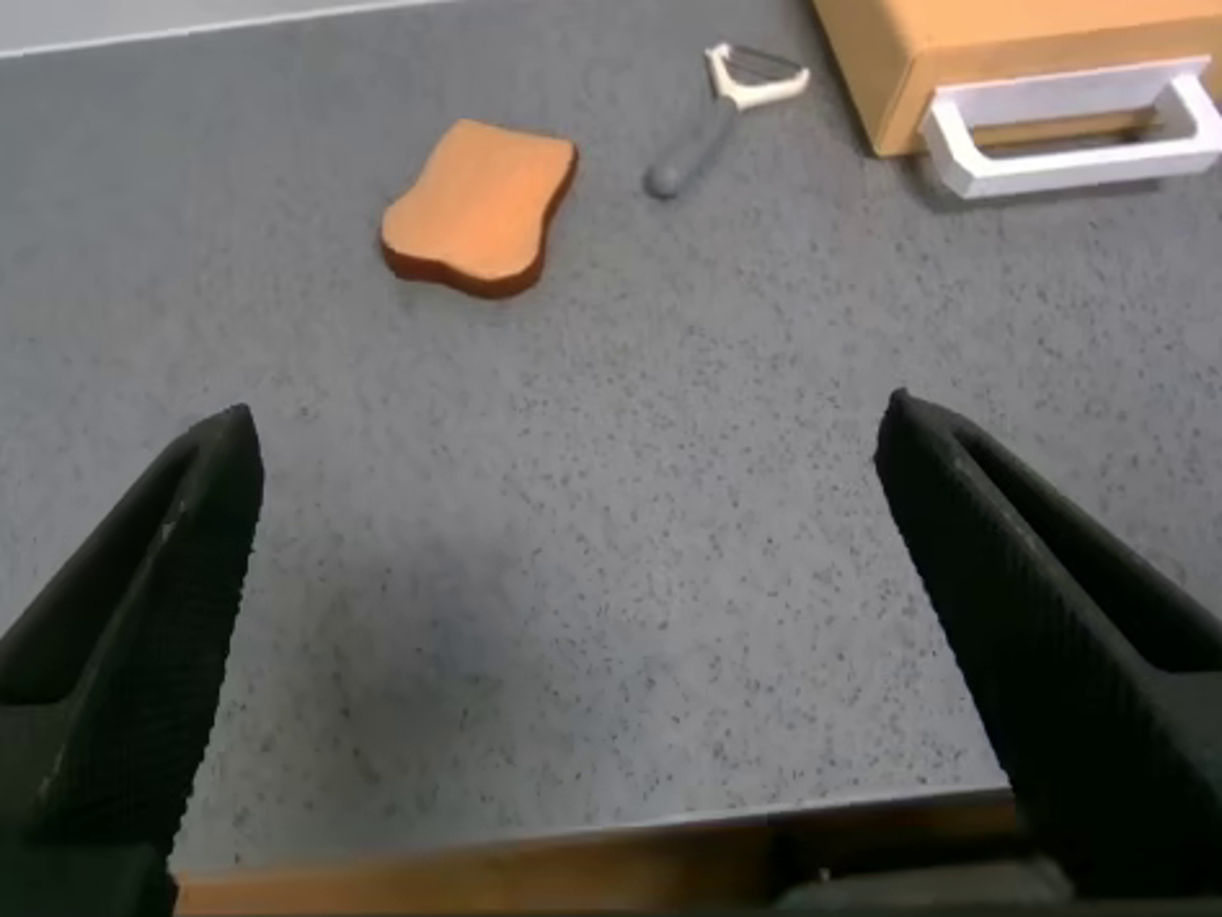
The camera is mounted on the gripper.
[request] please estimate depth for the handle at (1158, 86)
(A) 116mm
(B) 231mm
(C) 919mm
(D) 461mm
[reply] D
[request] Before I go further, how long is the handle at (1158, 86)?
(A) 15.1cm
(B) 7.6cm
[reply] A
